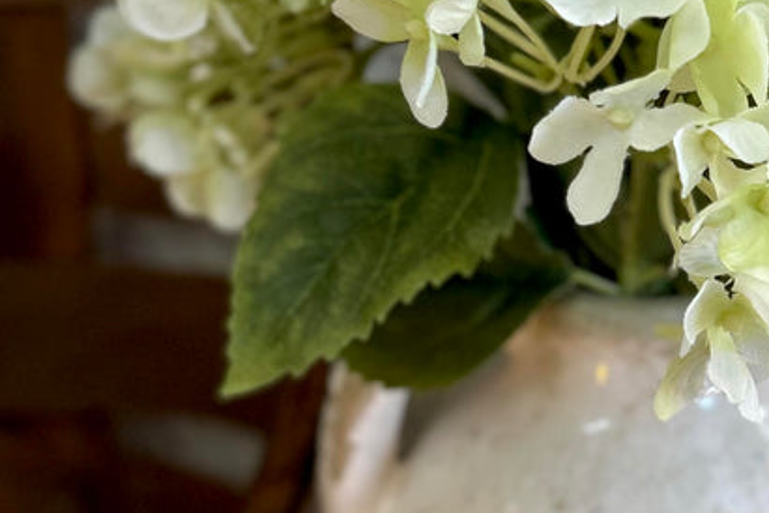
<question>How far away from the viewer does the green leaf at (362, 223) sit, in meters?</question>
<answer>0.422 meters</answer>
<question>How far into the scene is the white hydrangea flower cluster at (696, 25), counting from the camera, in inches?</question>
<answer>14.2 inches</answer>
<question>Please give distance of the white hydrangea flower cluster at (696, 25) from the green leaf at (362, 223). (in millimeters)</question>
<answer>94 millimeters</answer>
